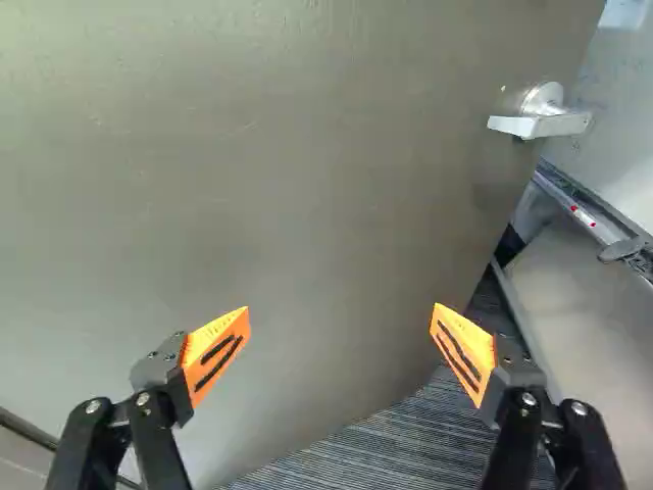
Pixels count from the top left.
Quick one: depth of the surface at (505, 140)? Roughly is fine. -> 39 centimetres
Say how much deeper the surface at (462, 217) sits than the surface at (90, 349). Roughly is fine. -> 16 centimetres
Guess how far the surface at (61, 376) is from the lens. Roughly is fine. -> 31 centimetres
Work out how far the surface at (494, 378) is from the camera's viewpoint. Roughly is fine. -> 11 centimetres
